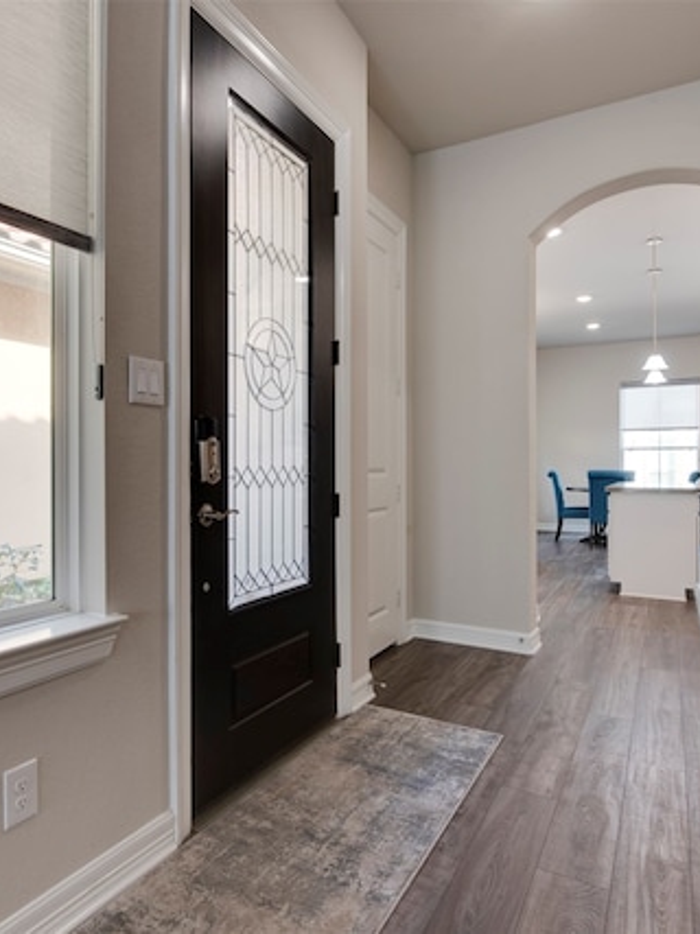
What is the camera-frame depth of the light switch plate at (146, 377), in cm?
166.3
